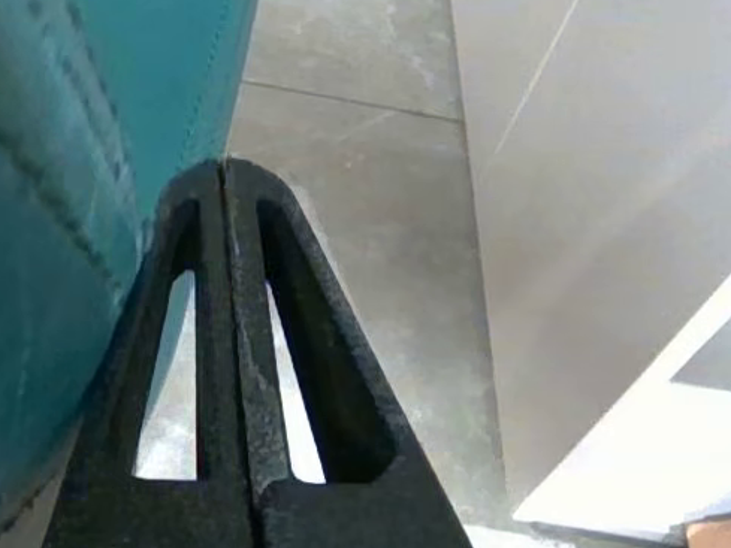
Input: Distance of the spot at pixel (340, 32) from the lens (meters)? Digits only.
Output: 1.351
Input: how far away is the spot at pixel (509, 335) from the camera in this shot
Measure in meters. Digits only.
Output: 1.004
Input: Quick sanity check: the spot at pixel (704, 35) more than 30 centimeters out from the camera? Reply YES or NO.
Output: YES
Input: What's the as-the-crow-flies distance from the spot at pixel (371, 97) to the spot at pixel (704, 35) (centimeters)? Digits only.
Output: 59.5
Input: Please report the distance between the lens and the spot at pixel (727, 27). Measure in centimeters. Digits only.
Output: 70.0
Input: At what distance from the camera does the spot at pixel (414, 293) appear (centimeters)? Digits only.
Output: 109.0
